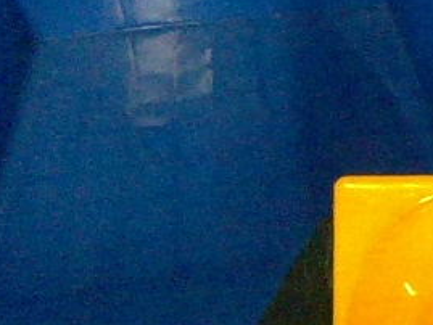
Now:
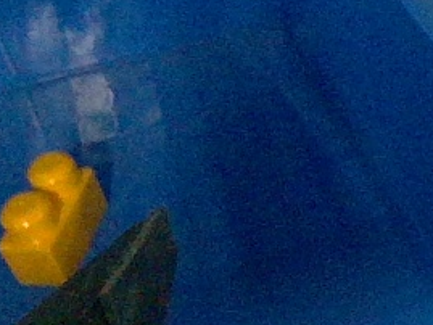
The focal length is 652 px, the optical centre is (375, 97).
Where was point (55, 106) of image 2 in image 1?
[155, 56]
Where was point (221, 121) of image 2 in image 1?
[316, 97]
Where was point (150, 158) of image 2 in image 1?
[243, 123]
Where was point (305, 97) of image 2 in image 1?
[403, 85]
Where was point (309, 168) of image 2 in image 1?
[402, 160]
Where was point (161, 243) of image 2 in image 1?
on the gripper
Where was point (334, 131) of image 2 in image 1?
[430, 125]
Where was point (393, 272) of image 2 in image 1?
out of view
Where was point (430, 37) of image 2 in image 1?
out of view
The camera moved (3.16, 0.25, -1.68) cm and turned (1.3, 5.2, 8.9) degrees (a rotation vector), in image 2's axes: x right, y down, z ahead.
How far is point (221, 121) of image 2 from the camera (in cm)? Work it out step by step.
In image 1: (316, 97)
Lens distortion: small
Without the rotation = (316, 97) rotated by (-1.3, -5.2, -8.9) degrees = (258, 126)
Disparity in x = 258 - 221 = 37 px
Pixels from centre = 258 - 375 = -117 px
Depth = (focal length × move right - pixels from centre × move ahead) / disparity = (652 × 3.16 - (-117) × (-1.68)) / 37 = (2060.32 - 196.56) / 37 = 1863.76 / 37 = 50.4 cm
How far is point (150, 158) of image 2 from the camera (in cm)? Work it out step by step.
In image 1: (243, 123)
Lens distortion: small
Without the rotation = (243, 123) rotated by (-1.3, -5.2, -8.9) degrees = (187, 164)
Disparity in x = 187 - 150 = 37 px
Pixels from centre = 187 - 375 = -188 px
Depth = (focal length × move right - pixels from centre × move ahead) / disparity = (652 × 3.16 - (-188) × (-1.68)) / 37 = (2060.32 - 315.84) / 37 = 1744.48 / 37 = 47.1 cm
